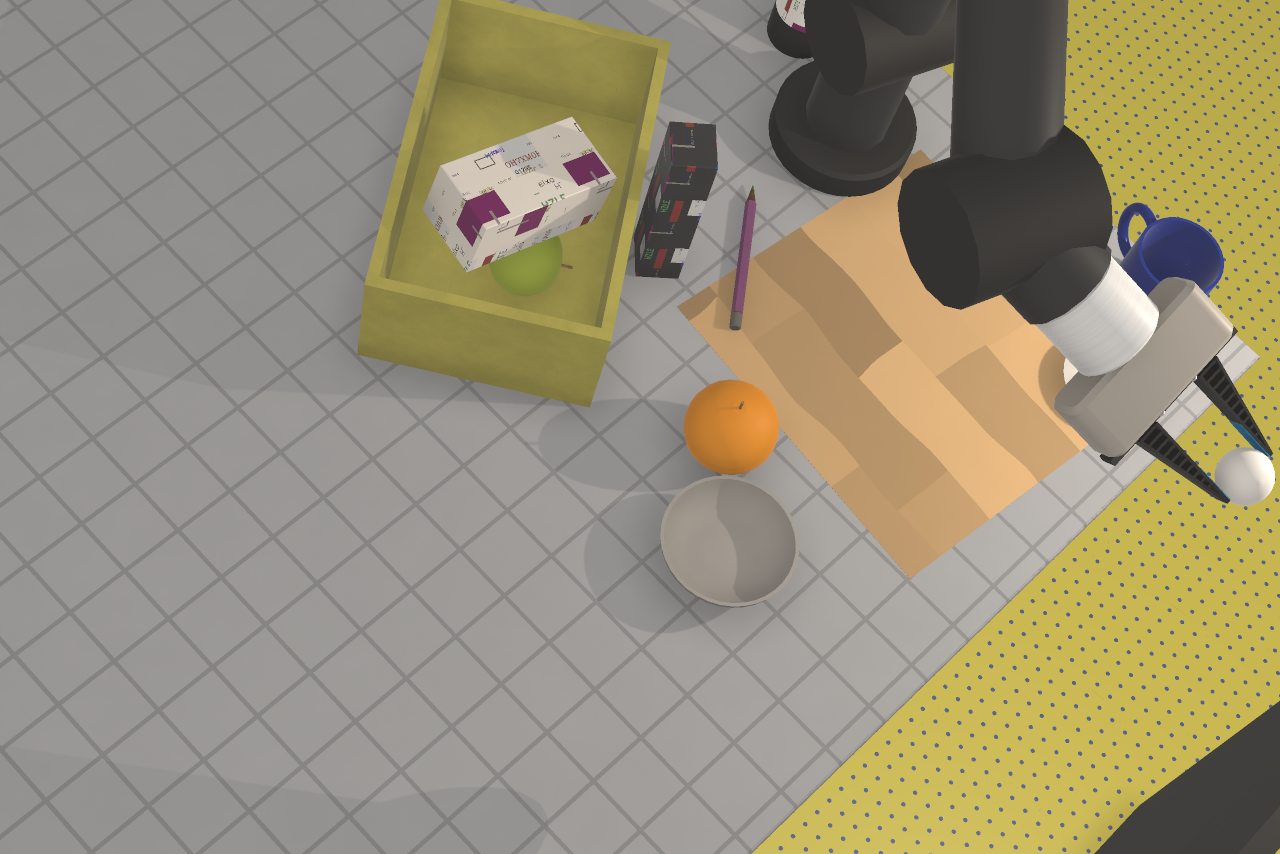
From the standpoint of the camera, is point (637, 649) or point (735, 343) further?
point (735, 343)

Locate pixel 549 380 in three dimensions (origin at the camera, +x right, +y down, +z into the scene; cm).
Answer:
(-7.5, -3.9, 178.9)

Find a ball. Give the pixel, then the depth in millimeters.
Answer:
[1245, 476], 1560 millimeters

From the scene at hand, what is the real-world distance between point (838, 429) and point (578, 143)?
33.1cm

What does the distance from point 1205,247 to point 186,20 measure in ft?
3.035

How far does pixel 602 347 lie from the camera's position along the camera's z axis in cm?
172.5

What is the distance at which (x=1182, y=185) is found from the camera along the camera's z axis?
306.6 cm

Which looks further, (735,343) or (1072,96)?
(1072,96)

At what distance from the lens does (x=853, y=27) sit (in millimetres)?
1769

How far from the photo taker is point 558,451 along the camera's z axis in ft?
5.898

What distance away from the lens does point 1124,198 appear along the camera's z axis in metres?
3.039

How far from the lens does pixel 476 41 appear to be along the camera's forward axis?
1.879 m

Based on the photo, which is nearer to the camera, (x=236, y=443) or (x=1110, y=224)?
(x=1110, y=224)

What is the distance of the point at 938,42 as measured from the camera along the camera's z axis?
1.794 metres

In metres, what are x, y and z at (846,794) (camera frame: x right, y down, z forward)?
(0.248, 0.442, 2.589)

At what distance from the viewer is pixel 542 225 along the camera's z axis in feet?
5.816

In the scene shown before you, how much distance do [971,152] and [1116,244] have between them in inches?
21.81

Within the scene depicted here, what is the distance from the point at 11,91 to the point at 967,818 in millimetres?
1417
